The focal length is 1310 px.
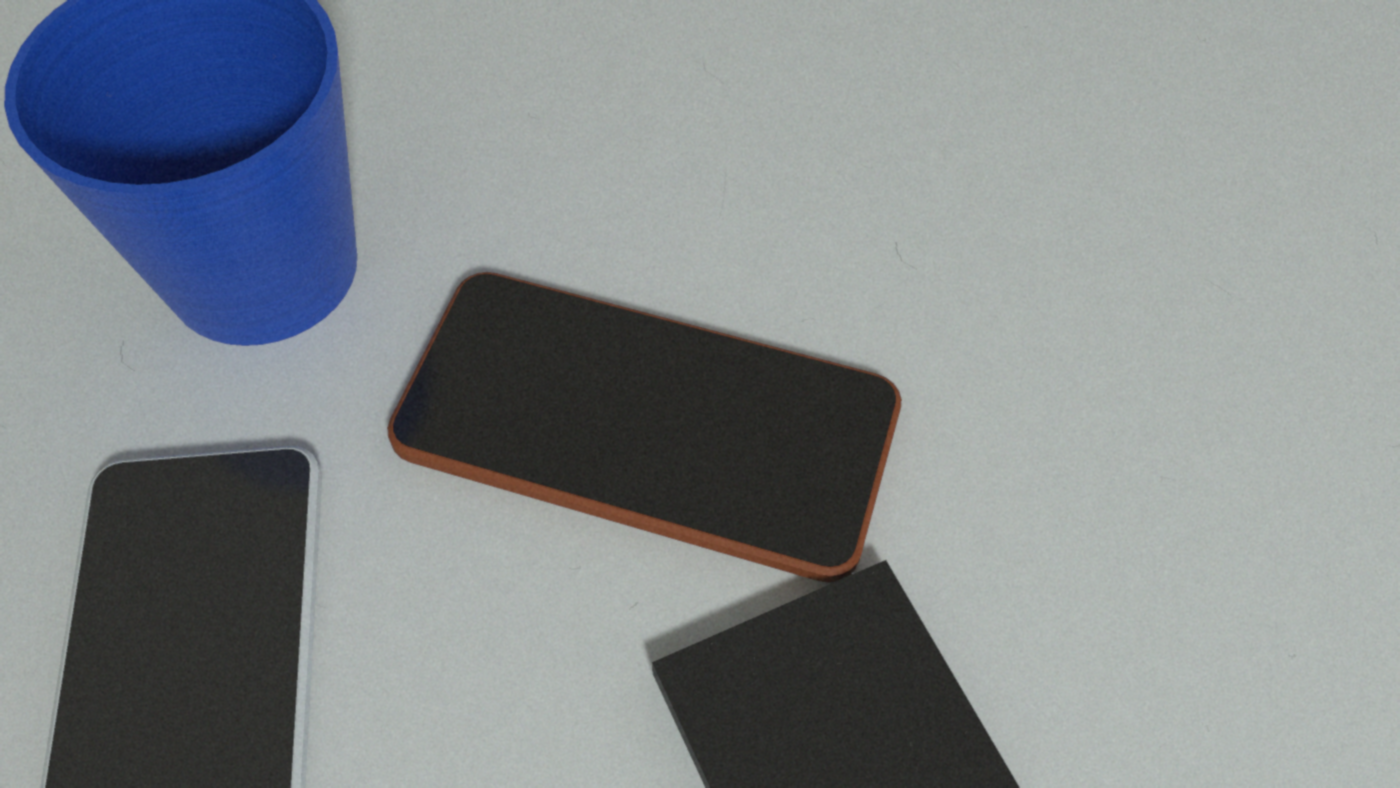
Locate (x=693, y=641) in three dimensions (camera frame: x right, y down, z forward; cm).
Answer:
(-0.2, 7.1, 37.7)

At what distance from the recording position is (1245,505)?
0.402 metres

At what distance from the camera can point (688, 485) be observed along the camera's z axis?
0.394m

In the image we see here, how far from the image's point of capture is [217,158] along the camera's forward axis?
44.1 centimetres

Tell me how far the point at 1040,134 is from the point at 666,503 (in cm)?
20.7

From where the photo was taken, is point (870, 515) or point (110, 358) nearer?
point (870, 515)

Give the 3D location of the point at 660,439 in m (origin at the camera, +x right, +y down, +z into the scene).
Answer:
(-0.012, 0.014, 0.403)

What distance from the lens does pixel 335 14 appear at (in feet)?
1.674

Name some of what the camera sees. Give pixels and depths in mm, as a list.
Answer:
- phone (651, 424): 405 mm

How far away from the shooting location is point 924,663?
14.35 inches

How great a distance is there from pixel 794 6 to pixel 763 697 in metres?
0.283

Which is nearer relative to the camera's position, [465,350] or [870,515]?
[870,515]

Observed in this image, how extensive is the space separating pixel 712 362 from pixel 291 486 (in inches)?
5.27

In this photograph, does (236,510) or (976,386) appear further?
(976,386)

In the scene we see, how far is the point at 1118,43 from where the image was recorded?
1.663 ft

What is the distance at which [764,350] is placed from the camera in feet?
1.379

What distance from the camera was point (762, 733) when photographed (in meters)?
0.353

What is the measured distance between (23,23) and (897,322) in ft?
1.161
